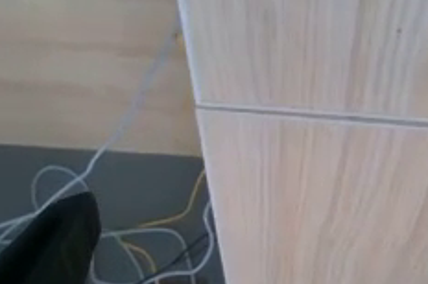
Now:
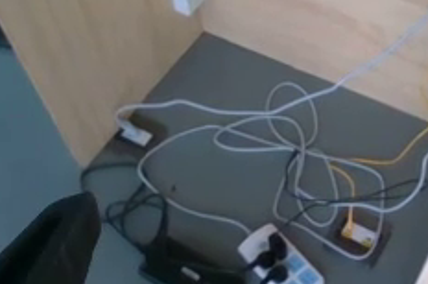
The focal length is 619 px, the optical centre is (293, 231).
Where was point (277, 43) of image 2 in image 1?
[19, 130]
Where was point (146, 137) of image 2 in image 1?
out of view
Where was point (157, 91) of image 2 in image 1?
out of view
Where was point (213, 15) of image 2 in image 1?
out of view
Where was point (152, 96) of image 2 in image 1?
out of view
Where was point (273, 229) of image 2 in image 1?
out of view
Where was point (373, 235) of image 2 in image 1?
out of view
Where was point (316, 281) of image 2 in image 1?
out of view
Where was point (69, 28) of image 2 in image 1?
out of view
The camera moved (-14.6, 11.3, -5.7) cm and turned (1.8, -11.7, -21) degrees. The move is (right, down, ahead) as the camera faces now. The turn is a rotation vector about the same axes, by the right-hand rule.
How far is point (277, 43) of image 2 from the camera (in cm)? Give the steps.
Match in image 1: (19, 130)
Lens distortion: small
Corrected for the turn = (19, 130) rotated by (-1.8, 11.7, 21) degrees = (204, 91)
Disparity in x = 204 - 277 = -73 px
Pixels from centre = 204 - 293 = -89 px
Depth = (focal length × move right - pixels from centre × move ahead) / disparity = (619 × (-14.6) - (-89) × (-5.7)) / (-73) = (-9037.4 - 507.3) / (-73) = -9544.7 / (-73) = 130.7 cm
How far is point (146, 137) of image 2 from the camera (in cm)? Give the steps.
Match in image 1: out of view, so can't triangulate
Depth ≈ 123.8 cm
